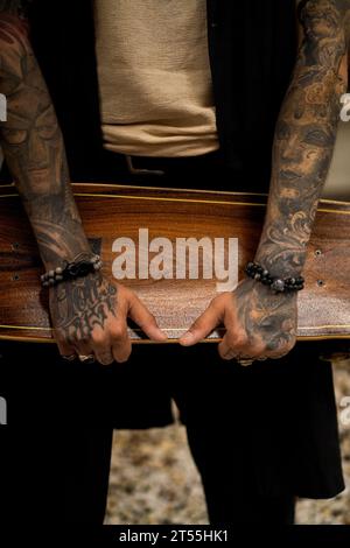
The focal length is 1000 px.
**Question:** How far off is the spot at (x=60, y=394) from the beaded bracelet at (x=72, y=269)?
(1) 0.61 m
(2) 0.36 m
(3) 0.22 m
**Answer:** 3

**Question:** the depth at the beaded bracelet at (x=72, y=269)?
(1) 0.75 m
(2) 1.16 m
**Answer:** 2

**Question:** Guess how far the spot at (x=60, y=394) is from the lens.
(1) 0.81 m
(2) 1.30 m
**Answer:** 2

